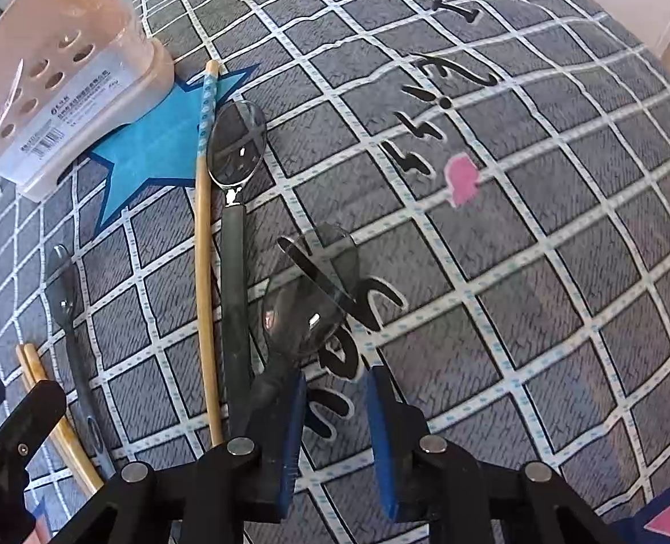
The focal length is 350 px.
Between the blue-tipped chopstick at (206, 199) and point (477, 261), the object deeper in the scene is the blue-tipped chopstick at (206, 199).
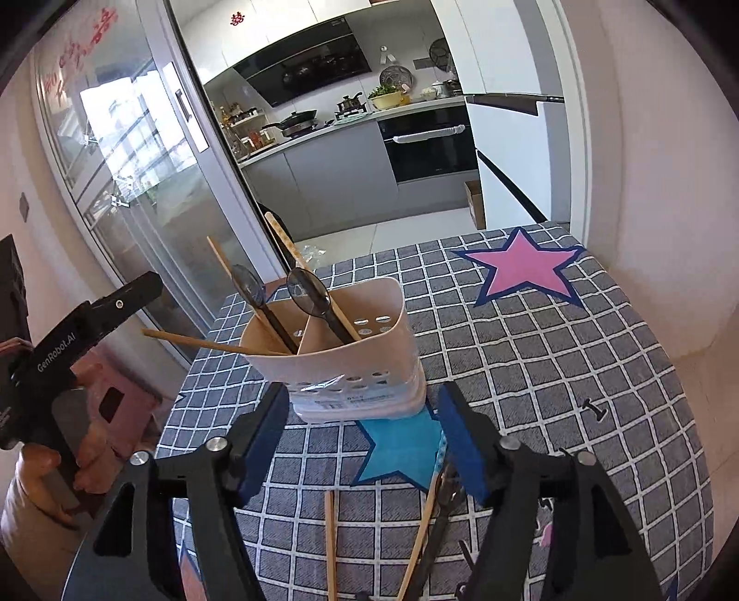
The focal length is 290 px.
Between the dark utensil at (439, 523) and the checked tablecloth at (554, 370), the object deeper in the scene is the checked tablecloth.
